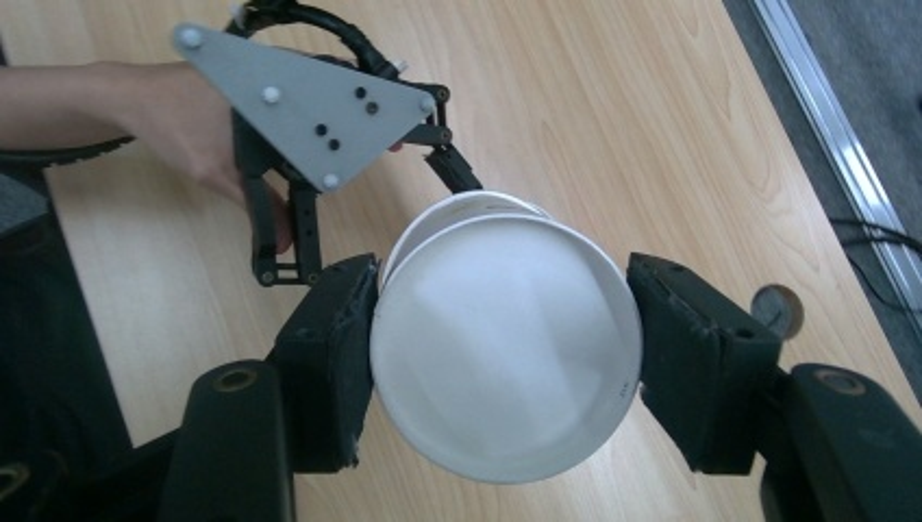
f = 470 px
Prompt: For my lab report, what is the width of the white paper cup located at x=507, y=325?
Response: 2.0 in

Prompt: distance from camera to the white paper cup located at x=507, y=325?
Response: 3.5 in

